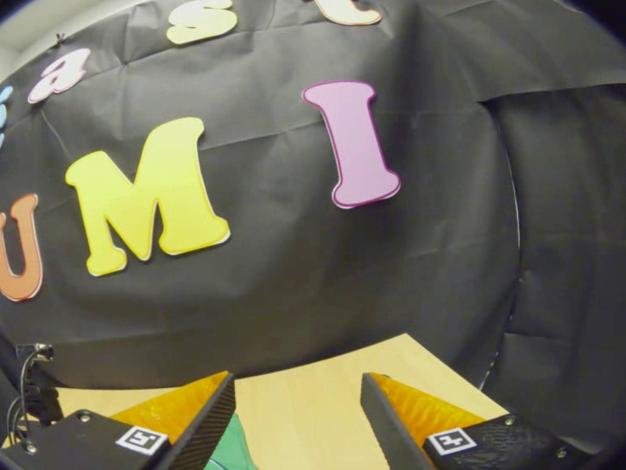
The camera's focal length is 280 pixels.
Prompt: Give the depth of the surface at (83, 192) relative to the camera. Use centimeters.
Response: about 45.8 centimetres

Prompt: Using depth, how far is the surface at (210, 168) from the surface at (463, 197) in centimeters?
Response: about 58.0 centimetres

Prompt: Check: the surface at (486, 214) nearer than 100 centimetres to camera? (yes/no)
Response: yes

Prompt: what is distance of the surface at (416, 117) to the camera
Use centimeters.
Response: about 57.6 centimetres

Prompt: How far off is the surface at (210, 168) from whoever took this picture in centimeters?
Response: about 52.3 centimetres

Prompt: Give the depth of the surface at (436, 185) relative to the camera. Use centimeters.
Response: about 59.1 centimetres

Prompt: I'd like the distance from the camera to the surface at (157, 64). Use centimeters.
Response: about 50.1 centimetres

